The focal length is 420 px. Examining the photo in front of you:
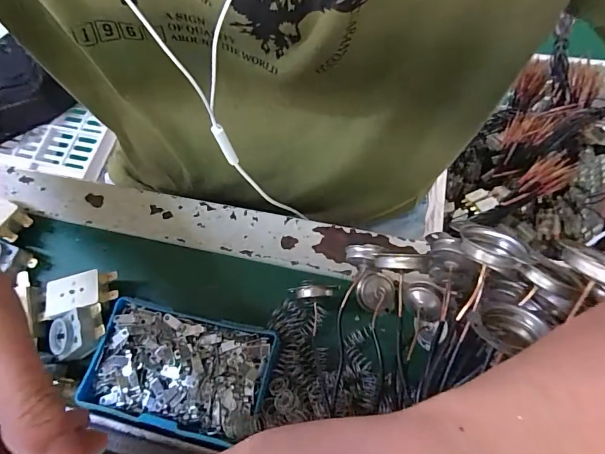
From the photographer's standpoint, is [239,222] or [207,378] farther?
[239,222]

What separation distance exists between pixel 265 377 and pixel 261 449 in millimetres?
118

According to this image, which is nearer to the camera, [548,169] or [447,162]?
[447,162]

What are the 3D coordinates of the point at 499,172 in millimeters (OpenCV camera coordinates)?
(387, -108, 851)

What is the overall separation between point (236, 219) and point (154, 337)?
10.6 centimetres

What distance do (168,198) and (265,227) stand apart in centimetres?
8.4

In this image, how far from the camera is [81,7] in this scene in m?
0.238

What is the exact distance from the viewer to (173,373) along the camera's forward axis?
0.883 feet

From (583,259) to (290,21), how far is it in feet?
0.563

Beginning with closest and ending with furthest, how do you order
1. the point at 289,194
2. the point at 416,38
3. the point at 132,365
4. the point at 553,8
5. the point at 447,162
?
the point at 553,8, the point at 416,38, the point at 132,365, the point at 447,162, the point at 289,194

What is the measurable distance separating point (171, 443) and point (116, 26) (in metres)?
0.253

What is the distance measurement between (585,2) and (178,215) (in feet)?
0.913

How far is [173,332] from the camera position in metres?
0.278

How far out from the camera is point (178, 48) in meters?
0.268

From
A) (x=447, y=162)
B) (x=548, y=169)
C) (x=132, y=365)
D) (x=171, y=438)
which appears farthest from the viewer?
(x=548, y=169)

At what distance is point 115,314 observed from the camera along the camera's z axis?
28.0 cm

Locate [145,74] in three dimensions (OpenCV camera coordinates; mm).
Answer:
(-108, -104, 281)

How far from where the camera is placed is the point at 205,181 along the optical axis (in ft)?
1.170

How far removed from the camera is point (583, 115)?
77.5 centimetres

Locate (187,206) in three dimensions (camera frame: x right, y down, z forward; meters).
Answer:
(-0.093, -0.017, 0.334)

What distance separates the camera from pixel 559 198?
81.9cm

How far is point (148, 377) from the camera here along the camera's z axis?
27.0 cm

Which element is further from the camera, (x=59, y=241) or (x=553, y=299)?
(x=59, y=241)
